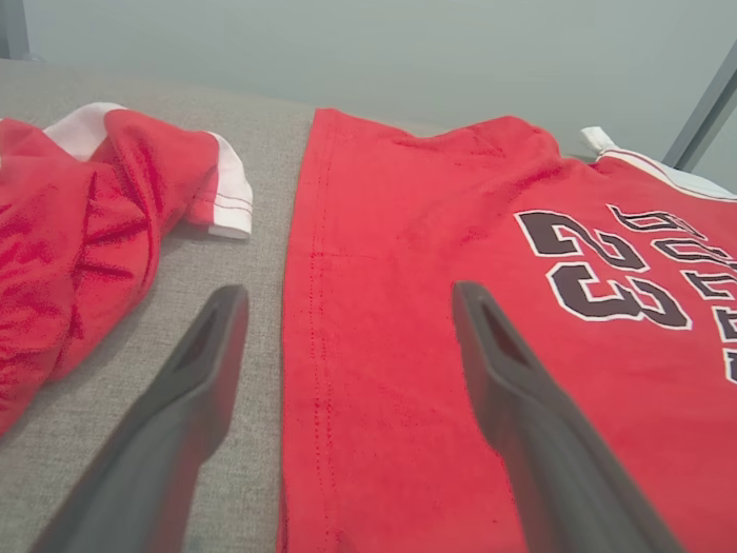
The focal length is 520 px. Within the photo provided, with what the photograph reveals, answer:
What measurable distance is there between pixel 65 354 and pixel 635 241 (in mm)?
321

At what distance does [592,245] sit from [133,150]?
256 mm

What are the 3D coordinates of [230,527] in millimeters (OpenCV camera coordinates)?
(-43, 77, 166)

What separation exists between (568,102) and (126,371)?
2.375 feet

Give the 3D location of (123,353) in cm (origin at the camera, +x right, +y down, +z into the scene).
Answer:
(-9.1, 2.9, 19.5)

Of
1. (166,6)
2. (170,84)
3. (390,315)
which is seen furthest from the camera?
(166,6)

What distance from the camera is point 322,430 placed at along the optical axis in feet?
0.631

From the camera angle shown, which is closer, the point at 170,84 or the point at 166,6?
the point at 170,84

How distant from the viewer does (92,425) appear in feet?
0.576

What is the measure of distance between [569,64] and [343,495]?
0.697m

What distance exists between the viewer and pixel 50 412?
0.175 m

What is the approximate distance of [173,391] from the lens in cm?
7.7

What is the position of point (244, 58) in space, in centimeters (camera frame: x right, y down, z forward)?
(-16.7, -29.1, 66.8)

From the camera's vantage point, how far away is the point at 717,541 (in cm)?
20.1

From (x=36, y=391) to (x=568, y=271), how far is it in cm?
25.2

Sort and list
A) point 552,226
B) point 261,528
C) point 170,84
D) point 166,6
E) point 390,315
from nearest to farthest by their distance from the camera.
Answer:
point 261,528 < point 390,315 < point 552,226 < point 170,84 < point 166,6

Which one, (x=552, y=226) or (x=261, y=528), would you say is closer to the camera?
(x=261, y=528)

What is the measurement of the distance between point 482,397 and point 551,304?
0.198 m

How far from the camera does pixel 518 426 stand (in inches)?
3.01

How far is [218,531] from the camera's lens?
16.5cm

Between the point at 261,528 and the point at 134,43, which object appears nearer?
the point at 261,528

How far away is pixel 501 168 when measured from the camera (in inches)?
14.34

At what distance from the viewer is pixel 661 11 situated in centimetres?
65.7
